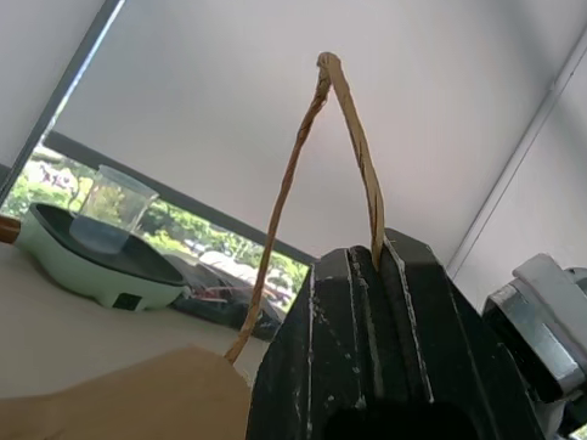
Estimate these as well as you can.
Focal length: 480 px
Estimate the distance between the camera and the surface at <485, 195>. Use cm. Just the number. 161.5
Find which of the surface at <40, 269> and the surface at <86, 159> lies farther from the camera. surface at <86, 159>
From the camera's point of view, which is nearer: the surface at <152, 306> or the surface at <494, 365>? surface at <494, 365>
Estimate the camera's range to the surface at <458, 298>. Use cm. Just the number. 6.8
